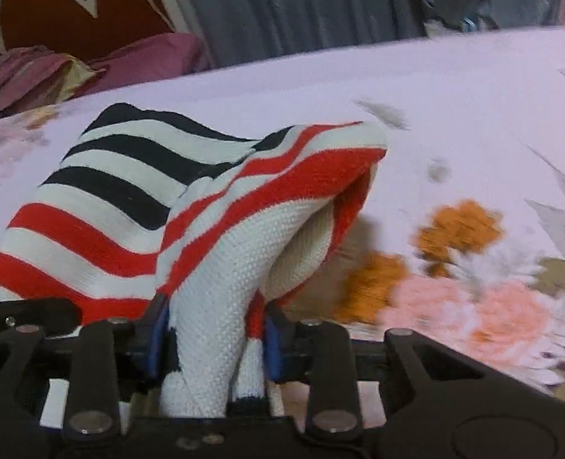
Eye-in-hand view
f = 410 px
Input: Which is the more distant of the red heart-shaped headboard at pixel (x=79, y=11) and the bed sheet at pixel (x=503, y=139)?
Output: the red heart-shaped headboard
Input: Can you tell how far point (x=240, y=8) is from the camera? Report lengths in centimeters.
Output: 138.3 cm
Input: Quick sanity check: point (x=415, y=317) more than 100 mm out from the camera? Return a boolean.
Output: true
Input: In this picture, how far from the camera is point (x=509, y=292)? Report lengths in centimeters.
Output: 21.9 cm
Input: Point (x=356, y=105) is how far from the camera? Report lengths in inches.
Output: 14.9 in
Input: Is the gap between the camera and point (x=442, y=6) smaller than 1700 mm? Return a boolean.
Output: true
